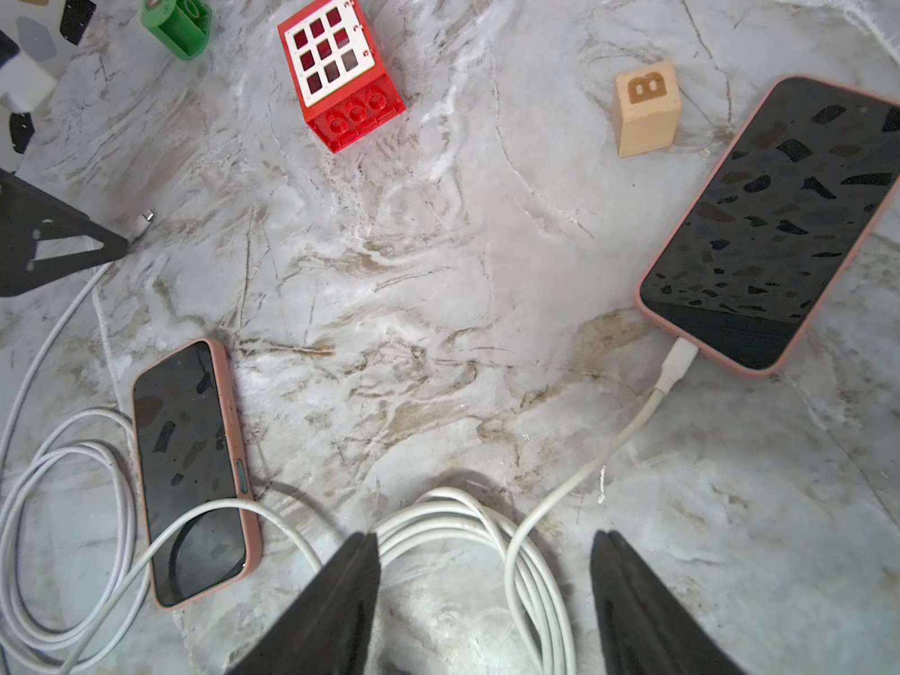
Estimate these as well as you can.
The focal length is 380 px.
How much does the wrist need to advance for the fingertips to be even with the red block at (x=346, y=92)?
9.0 inches
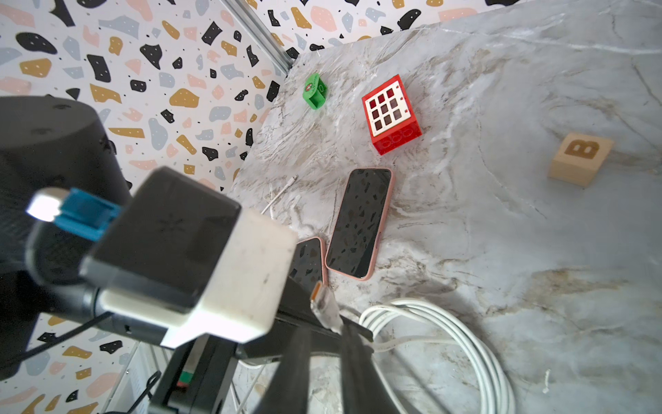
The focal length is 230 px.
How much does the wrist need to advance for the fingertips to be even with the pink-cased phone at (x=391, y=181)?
9.3 inches
